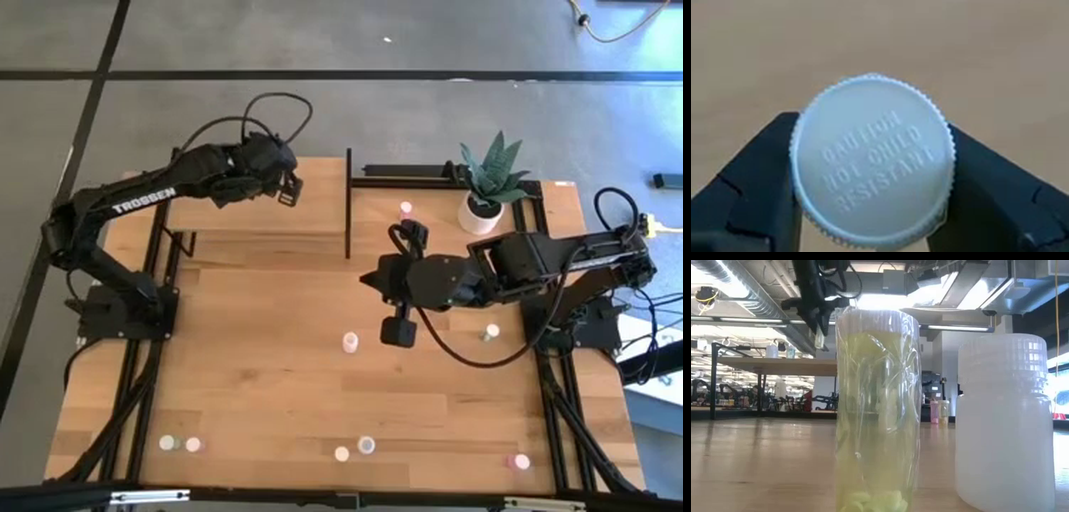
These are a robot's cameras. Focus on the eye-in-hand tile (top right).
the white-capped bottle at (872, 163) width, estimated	27 mm
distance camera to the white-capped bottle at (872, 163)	84 mm
